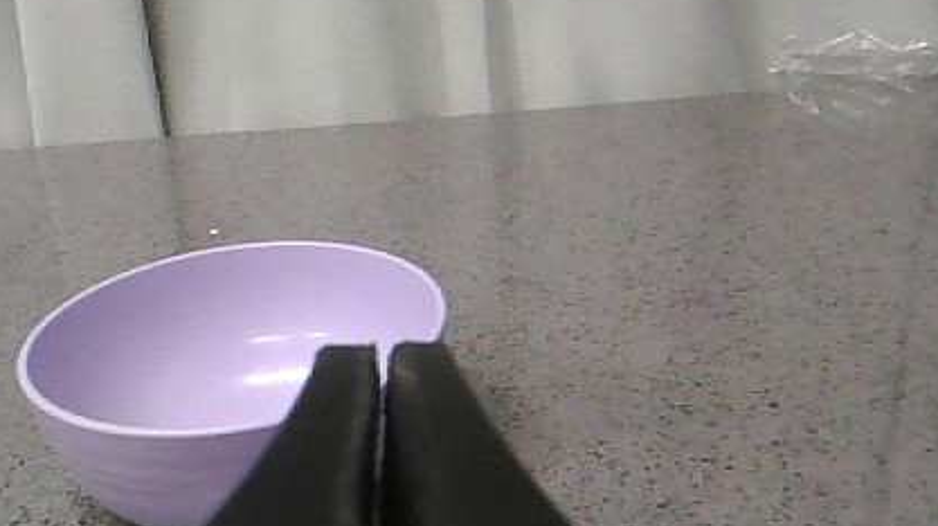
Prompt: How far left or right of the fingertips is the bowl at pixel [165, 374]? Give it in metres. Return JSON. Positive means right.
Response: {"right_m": -0.074}

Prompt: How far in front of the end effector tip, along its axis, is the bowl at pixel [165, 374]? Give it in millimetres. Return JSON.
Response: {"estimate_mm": 237}

